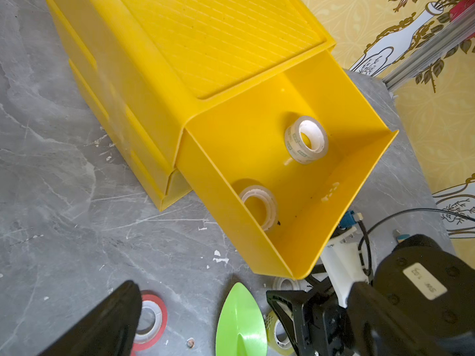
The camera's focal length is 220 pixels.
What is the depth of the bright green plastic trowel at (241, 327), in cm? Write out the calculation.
Physical size ≈ 6.6 cm
Opposite edges: (217, 327), (265, 327)
Size in pixels = 265 − 217 = 48 px
Depth = focal length × physical size ÷ size in pixels = 220 × 6.6 ÷ 48 = 30.2 cm
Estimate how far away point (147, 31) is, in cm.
13.9
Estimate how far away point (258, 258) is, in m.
0.153
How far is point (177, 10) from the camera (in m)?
0.156
